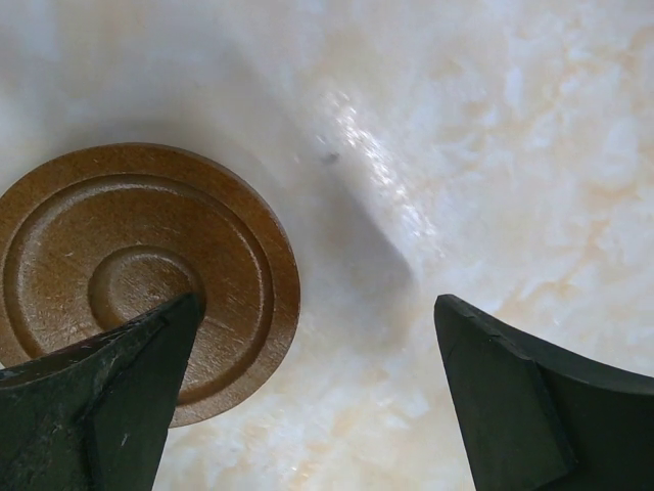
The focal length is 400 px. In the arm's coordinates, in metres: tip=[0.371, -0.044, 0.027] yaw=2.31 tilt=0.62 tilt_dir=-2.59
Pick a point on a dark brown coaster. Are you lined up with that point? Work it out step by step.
Dark brown coaster: pixel (114, 229)
Where the gripper would land, going straight down: (313, 291)
Offset right in the picture: about -0.069 m
Offset up in the picture: about 0.029 m
Picture right, in the arm's axes = (cos(yaw), sin(yaw)) = (cos(2.31), sin(2.31)) = (-0.674, 0.739)
Picture up, in the arm's axes = (-sin(yaw), cos(yaw)) = (-0.739, -0.674)
Move = offset right * picture right + offset up * picture up = -0.069 * (-0.674, 0.739) + 0.029 * (-0.739, -0.674) = (0.025, -0.071) m
New position = tip + move = (0.371, -0.044) + (0.025, -0.071) = (0.396, -0.115) m
Distance to move = sqrt(0.025^2 + (-0.071)^2) = 0.075 m
Lined up (within 0.02 m)? 0.075 >= 0.02, so no
